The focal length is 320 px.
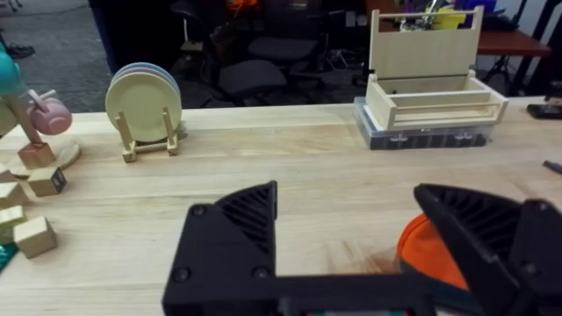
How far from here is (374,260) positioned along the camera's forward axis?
0.356 metres

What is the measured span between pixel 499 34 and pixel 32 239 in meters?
1.959

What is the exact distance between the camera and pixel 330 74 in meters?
2.599

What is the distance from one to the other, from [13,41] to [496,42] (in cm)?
445.4

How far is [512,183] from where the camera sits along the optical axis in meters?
0.450

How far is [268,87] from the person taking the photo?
1.518m

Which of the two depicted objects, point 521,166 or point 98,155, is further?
point 98,155

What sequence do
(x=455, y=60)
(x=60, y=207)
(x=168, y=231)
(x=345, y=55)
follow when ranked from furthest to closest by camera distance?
(x=345, y=55)
(x=455, y=60)
(x=60, y=207)
(x=168, y=231)

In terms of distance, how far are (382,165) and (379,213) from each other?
0.349 ft

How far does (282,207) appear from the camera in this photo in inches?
16.75

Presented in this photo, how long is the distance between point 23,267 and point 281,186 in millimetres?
319

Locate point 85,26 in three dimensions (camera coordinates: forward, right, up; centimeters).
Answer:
(395.3, -238.5, 166.7)

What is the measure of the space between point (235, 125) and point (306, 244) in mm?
304

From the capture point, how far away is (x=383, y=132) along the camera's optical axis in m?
0.507

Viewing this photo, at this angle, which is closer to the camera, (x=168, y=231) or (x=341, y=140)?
(x=168, y=231)

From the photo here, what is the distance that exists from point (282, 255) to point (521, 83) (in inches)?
83.39

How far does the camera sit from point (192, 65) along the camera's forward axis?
273.6 cm

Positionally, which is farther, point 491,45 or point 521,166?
point 491,45

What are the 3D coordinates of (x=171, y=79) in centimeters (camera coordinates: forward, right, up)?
(54.9, -18.3, 14.1)

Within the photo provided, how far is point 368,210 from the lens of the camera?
41.7 cm

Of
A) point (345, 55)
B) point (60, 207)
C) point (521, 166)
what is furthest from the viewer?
point (345, 55)

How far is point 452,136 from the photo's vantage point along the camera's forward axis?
1.679 feet

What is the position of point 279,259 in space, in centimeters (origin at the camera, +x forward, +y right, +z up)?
(36.0, 0.1, -11.0)
